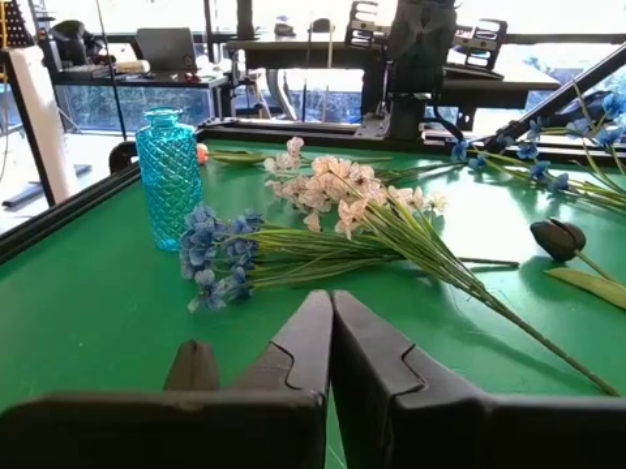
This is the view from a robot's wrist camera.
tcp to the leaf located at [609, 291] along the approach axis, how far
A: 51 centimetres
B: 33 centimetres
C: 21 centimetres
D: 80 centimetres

C: 21 centimetres

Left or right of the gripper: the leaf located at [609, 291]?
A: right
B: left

A: right

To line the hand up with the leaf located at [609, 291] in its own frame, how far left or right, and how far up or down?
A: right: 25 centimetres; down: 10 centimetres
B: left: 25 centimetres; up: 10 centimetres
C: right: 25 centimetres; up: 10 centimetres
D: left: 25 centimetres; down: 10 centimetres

A: right: 25 centimetres; down: 10 centimetres

